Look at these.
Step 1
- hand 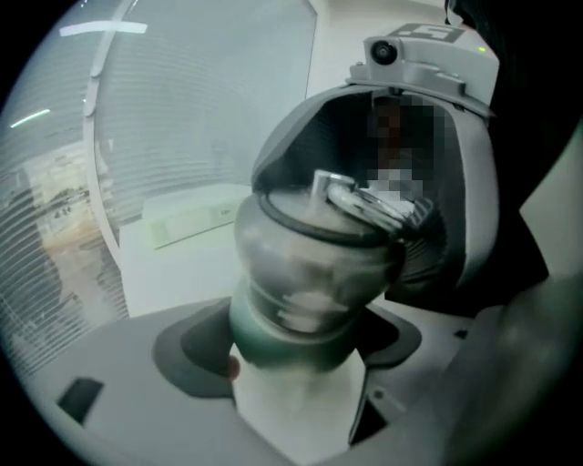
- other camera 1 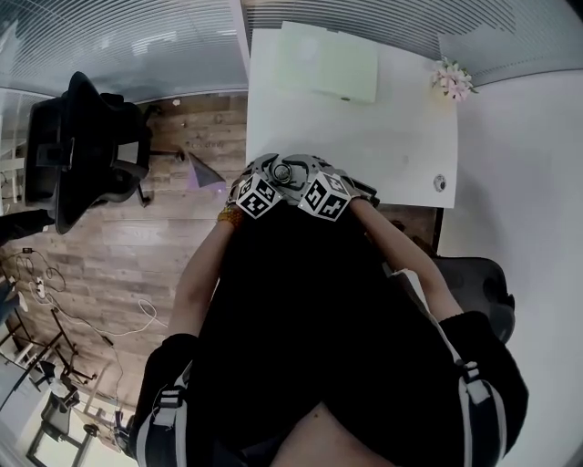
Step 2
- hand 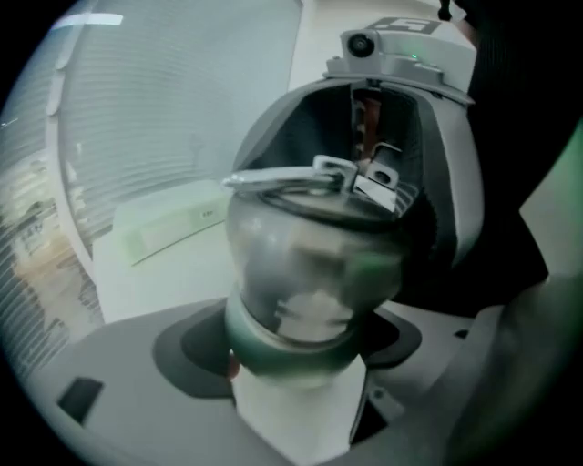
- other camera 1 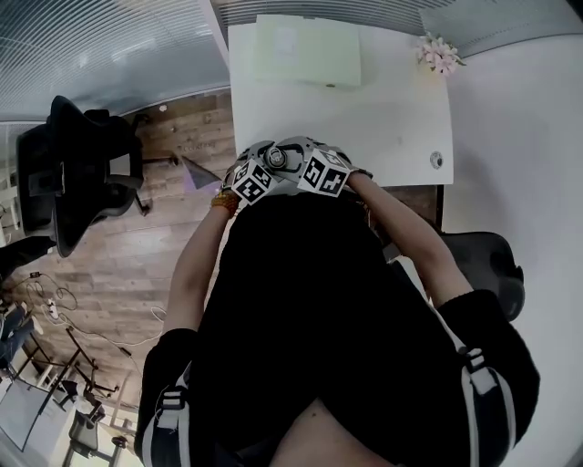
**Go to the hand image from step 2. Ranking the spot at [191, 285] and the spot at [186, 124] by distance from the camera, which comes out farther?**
the spot at [186, 124]

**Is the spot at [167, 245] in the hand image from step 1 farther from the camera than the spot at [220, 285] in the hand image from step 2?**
yes

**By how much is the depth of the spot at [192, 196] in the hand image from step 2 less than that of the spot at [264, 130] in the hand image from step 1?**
0.346 m

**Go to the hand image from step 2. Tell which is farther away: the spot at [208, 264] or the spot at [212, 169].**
the spot at [212, 169]

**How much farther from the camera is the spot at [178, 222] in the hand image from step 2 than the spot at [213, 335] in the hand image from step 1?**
0.131 m

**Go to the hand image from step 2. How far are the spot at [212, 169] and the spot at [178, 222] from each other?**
0.403 m

